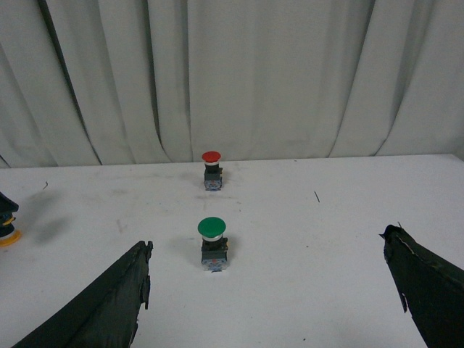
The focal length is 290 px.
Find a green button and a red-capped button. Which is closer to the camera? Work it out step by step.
Green button: at (212, 228), depth: about 39.4 cm
Red-capped button: at (212, 156), depth: about 58.1 cm
Compare the depths: 39.4 < 58.1
Answer: green button
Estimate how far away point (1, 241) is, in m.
0.478
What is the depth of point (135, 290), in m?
0.087
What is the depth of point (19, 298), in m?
0.393
